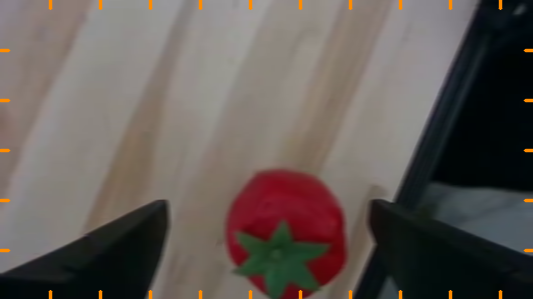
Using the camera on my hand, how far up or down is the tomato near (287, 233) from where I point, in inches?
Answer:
down 0.9 inches
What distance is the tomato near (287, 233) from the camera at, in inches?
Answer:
5.3 inches
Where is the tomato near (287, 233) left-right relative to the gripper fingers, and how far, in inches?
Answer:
right 0.4 inches
